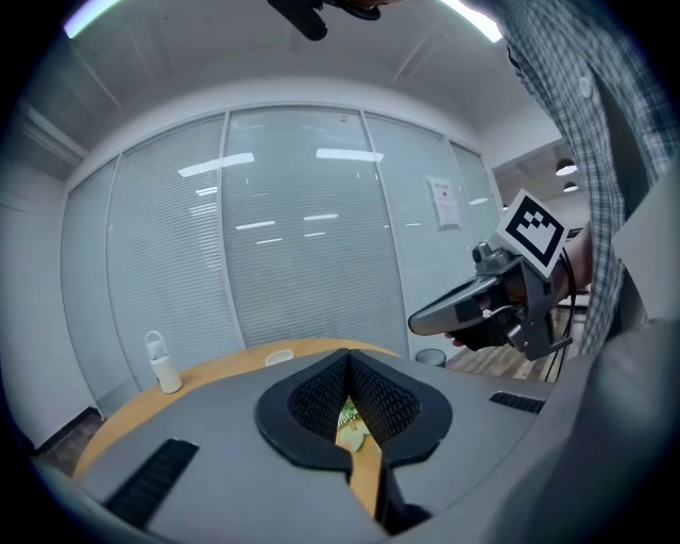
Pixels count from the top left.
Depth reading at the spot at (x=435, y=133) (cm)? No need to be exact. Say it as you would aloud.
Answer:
One hundred thirty-three centimetres
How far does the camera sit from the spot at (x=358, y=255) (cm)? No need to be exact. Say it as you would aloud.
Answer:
One hundred two centimetres
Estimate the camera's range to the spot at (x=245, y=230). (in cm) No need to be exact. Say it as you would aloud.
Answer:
Eighty-two centimetres
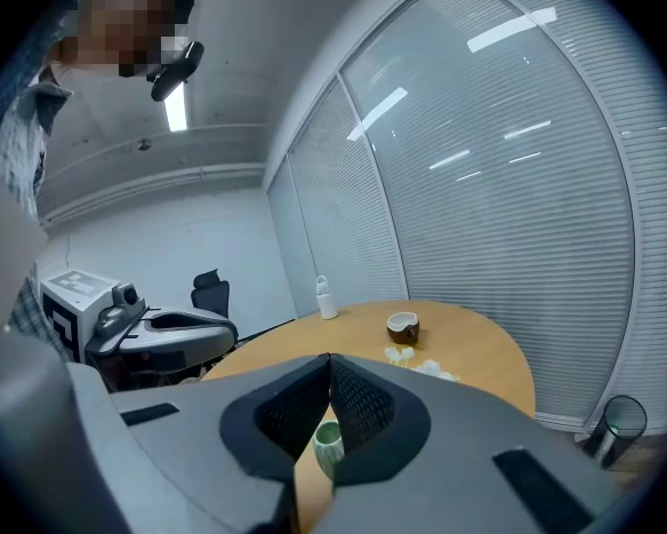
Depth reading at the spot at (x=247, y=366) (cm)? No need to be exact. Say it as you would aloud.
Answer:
Fifty-three centimetres
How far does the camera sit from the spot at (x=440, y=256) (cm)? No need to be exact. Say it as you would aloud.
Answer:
Seventy-six centimetres
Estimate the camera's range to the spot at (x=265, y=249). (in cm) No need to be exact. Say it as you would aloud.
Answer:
Two hundred seventy-three centimetres
